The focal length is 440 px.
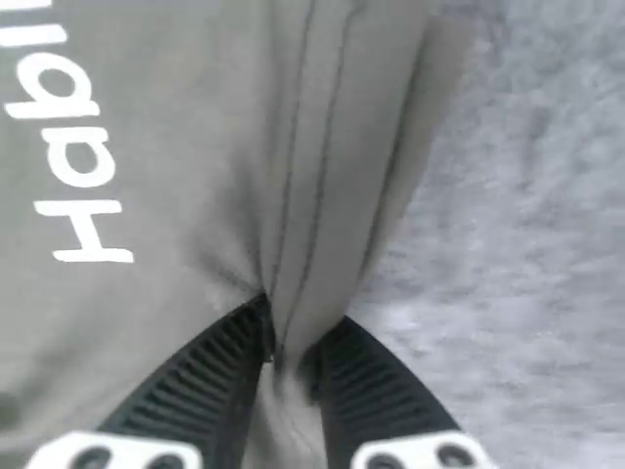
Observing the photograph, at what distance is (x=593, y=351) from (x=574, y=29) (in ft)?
0.288

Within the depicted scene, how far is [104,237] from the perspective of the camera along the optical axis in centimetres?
11.5

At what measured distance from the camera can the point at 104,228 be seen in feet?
0.373

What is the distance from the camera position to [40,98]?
97mm

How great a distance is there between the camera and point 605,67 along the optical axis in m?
0.091

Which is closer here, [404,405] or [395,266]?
[404,405]

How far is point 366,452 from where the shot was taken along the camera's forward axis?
0.244ft

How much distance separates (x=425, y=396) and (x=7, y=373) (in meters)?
0.124

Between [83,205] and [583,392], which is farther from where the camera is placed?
[583,392]

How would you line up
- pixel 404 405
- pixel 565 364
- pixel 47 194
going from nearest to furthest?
1. pixel 404 405
2. pixel 47 194
3. pixel 565 364

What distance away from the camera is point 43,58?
0.093 m

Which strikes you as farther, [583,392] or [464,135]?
[583,392]

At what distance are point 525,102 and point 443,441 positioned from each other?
0.232ft

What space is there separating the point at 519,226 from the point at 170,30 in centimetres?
9.1

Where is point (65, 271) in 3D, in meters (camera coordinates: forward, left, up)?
(0.119, 0.069, -0.010)

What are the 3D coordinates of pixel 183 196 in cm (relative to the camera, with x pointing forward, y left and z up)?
(10.9, 3.4, 0.9)

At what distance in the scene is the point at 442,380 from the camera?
0.425 ft

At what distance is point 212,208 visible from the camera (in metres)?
0.111

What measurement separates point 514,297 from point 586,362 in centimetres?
3.5

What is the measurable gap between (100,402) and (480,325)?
11.8 cm

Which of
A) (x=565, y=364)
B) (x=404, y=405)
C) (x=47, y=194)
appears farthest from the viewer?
(x=565, y=364)

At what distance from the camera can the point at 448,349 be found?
12.3 centimetres

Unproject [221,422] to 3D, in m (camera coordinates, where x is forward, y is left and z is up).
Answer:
(0.084, 0.019, -0.036)
